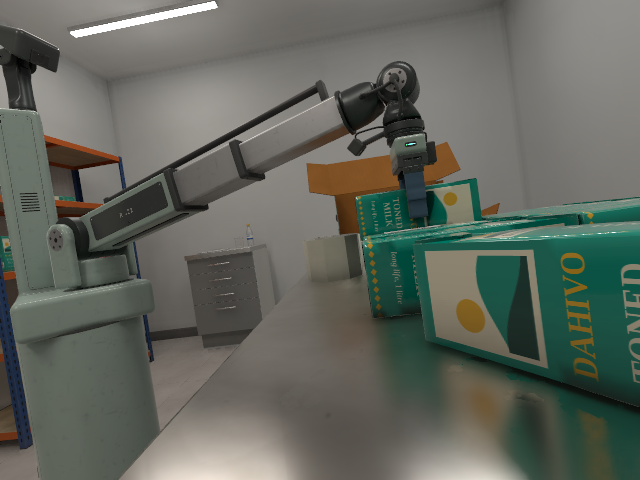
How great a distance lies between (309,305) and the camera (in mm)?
458

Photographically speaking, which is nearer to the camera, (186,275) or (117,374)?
(117,374)

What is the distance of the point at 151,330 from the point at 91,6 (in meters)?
2.946

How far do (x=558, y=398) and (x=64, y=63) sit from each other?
162.69 inches

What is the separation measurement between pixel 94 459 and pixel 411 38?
3818mm

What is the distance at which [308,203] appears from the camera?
3491 mm

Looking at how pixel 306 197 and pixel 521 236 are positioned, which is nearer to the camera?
pixel 521 236

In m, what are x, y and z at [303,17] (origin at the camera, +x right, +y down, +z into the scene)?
(-0.145, -1.959, 3.013)

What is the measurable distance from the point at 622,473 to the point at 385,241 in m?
0.239

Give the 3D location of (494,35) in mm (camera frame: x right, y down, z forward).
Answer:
(1667, -1954, 3269)

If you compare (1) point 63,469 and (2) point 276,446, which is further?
(1) point 63,469

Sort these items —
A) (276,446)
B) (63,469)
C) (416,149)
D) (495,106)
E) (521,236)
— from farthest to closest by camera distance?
(495,106), (63,469), (416,149), (521,236), (276,446)

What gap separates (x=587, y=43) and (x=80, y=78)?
417.3 cm

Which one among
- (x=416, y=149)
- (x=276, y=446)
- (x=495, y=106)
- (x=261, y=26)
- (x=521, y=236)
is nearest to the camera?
(x=276, y=446)

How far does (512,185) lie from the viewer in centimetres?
331.4

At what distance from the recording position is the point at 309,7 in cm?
289.0

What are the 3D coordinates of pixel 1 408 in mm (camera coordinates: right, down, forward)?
(-2007, 1062, 2157)

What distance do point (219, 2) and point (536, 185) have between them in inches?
122.09

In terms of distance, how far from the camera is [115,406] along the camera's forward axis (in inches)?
32.21

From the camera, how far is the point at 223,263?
9.742ft

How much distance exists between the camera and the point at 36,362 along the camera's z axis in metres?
0.767

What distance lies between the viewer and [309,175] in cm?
128.8

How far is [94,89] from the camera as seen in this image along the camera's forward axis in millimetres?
3422
